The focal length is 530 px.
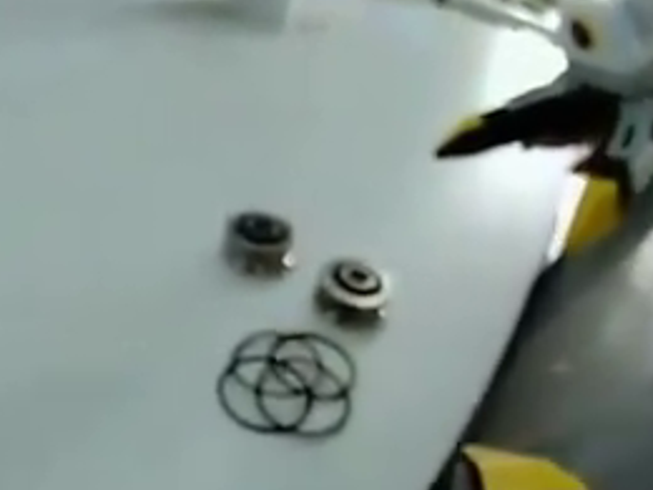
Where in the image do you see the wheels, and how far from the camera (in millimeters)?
(259, 242), 300 millimeters

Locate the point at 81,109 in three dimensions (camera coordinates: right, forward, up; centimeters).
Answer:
(-21.9, 43.9, 12.5)

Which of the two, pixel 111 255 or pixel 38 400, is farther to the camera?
pixel 111 255

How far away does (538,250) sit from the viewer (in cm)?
42.3

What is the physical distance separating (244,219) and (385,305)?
9.6 centimetres

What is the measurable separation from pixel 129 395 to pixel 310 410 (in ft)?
0.264

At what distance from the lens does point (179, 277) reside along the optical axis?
11.22 inches

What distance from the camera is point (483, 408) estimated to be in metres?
0.274

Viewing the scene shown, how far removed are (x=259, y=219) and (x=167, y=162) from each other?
0.121 meters

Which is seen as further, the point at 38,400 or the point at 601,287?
the point at 601,287

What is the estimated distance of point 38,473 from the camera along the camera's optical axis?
0.551 ft

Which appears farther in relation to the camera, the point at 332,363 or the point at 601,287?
the point at 601,287

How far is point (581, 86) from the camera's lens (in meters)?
0.345

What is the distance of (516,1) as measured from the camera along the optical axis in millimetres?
3805

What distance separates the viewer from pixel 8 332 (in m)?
0.217

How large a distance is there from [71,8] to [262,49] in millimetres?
374

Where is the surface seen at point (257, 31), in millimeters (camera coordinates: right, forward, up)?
(-104, 849, 359)

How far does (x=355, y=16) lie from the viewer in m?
1.216
